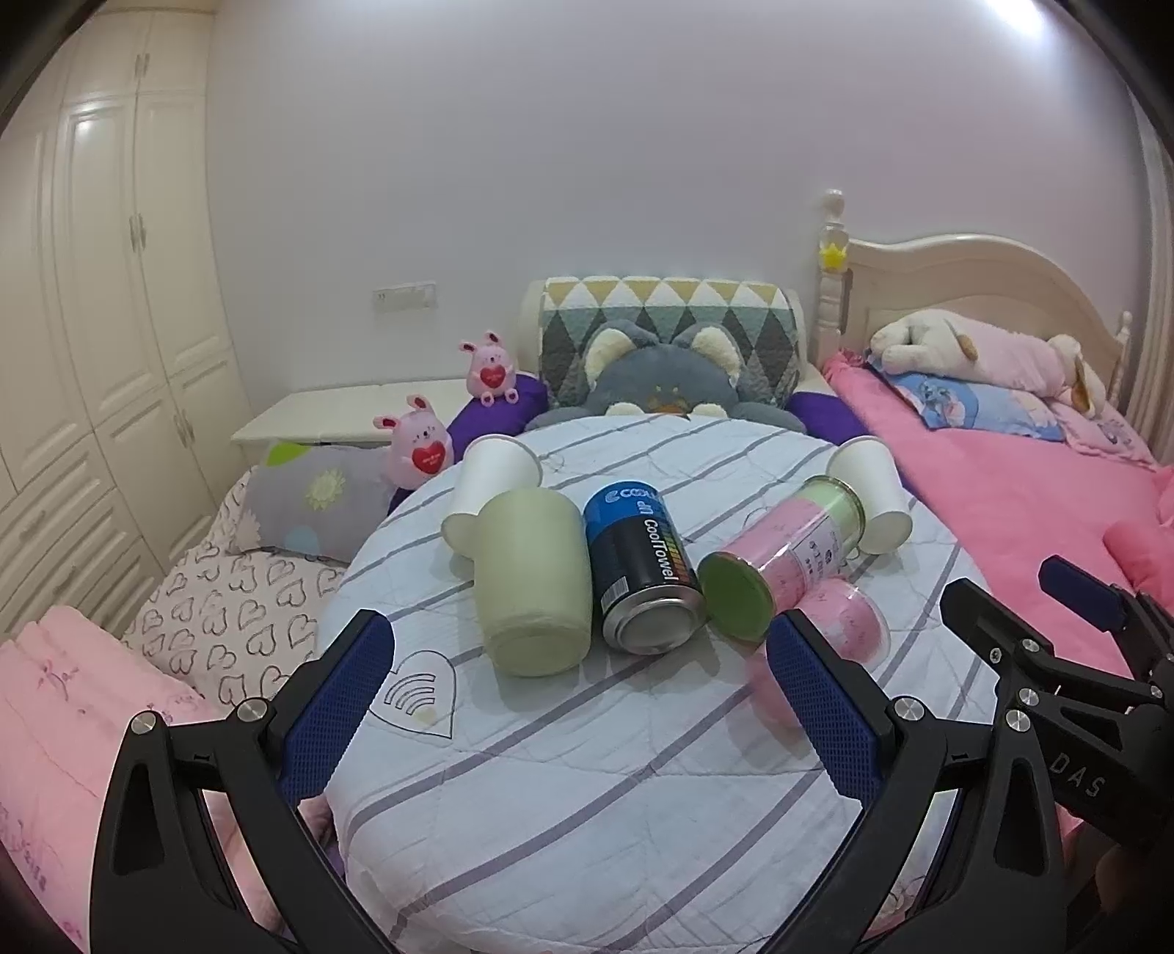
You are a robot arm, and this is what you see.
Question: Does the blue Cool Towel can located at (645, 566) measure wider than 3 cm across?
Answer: Yes.

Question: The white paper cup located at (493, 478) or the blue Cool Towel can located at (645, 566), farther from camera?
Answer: The white paper cup.

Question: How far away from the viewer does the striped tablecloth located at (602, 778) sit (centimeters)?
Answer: 19.5 cm.

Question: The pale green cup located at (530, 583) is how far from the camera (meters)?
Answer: 0.242 m.

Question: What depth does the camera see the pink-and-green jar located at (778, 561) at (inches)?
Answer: 9.6 in.

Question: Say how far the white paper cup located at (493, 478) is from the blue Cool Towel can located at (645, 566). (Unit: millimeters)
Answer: 143 mm.

